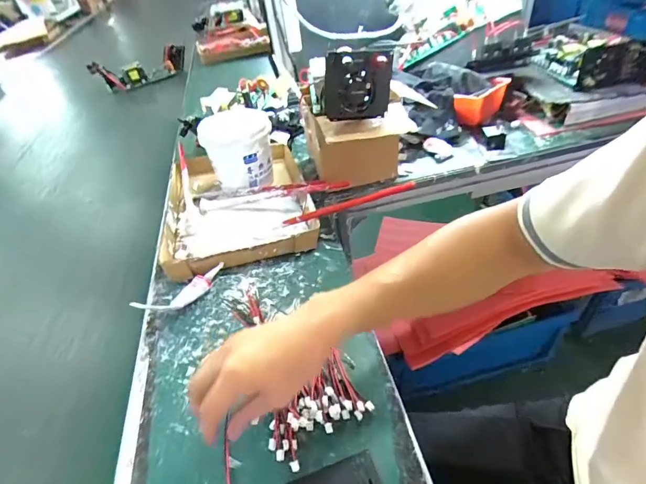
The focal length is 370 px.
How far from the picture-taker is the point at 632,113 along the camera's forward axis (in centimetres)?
70.8

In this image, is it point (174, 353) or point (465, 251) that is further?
point (174, 353)

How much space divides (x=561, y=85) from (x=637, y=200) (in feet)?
1.97

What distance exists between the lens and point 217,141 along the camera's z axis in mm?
645

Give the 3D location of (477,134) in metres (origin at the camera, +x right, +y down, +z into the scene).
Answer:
(0.314, -0.218, 0.755)

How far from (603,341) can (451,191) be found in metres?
0.84

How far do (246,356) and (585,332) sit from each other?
1.22 m

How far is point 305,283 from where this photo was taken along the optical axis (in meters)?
0.51

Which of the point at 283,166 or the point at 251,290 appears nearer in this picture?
the point at 251,290

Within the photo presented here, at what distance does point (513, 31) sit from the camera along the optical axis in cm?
74.6

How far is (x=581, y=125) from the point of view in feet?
2.35

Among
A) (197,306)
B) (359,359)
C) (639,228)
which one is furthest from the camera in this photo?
(197,306)

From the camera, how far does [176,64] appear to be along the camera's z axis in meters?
1.57

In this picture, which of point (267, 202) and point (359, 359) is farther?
point (267, 202)

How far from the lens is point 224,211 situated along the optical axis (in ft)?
2.18

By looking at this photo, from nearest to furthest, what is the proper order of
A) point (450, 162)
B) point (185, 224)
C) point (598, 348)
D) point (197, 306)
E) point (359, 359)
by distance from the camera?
point (359, 359) < point (197, 306) < point (185, 224) < point (450, 162) < point (598, 348)

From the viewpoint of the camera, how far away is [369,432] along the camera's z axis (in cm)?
36.2

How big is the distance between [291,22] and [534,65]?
0.63m

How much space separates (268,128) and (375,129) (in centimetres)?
21.3

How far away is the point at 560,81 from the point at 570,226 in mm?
602

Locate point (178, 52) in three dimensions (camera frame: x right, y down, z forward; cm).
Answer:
(-60.1, -79.1, 154.4)

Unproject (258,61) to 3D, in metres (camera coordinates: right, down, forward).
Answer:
(-0.235, -0.657, 1.346)

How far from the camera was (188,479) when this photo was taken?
349 millimetres
